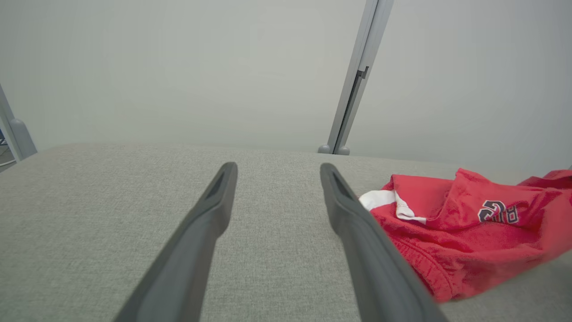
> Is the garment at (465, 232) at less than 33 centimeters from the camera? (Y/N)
Y
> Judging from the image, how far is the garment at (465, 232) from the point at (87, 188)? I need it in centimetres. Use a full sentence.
The real-world distance between the garment at (465, 232) and the point at (87, 188) is approximately 43.9 centimeters.
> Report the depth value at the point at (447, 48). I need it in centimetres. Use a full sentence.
The point at (447, 48) has a depth from the camera of 60.6 centimeters.
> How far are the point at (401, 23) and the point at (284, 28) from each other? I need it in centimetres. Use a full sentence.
Measured point to point, the point at (401, 23) and the point at (284, 28) are 30.9 centimeters apart.
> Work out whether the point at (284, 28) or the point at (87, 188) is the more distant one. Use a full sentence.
Of the point at (284, 28) and the point at (87, 188), the one sitting further away is the point at (284, 28).
